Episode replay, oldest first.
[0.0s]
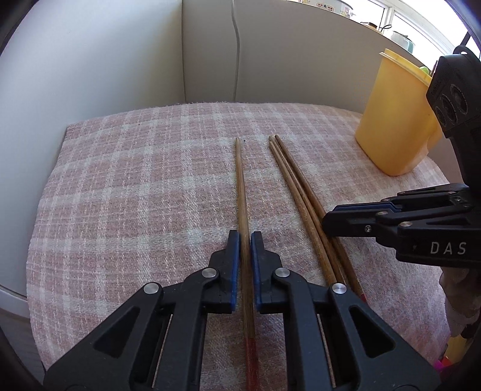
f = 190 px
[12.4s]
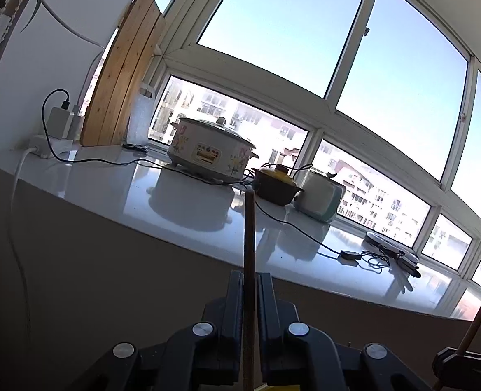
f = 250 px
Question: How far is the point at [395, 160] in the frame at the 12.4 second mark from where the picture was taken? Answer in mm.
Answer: 1036

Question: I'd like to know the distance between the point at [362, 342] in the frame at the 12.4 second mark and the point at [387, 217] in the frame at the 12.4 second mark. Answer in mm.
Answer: 1006

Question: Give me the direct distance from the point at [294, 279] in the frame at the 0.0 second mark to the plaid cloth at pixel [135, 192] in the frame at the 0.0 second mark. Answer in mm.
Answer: 133

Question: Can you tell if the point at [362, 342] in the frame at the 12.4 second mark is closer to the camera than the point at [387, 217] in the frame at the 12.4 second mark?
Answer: yes

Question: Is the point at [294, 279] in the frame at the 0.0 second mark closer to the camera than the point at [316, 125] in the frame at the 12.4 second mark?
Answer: yes

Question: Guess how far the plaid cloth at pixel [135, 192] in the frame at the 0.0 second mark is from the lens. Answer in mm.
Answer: 136

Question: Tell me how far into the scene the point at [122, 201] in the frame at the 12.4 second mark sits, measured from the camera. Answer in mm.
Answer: 307

